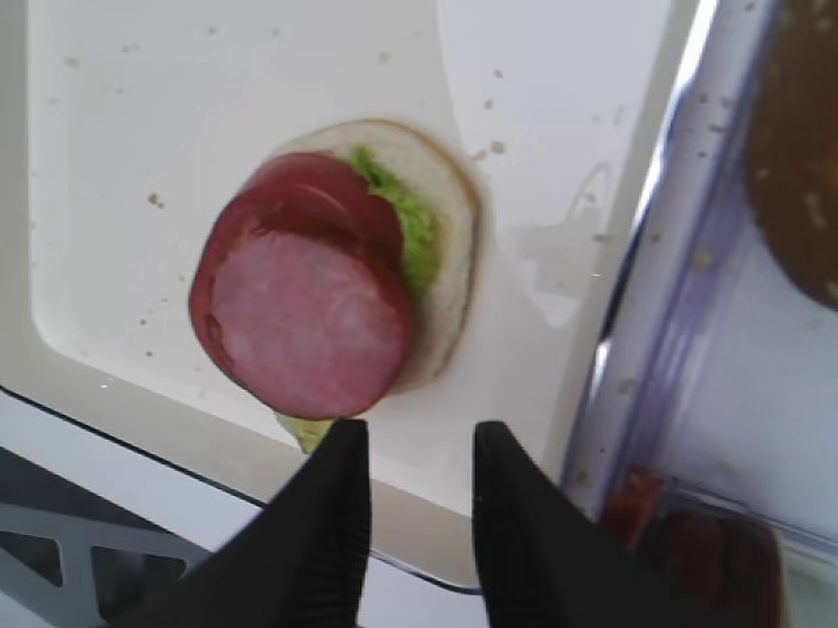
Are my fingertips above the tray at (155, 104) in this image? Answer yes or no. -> No.
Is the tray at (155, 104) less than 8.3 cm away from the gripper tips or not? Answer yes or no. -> No.
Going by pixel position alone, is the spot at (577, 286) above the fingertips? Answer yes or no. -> Yes.
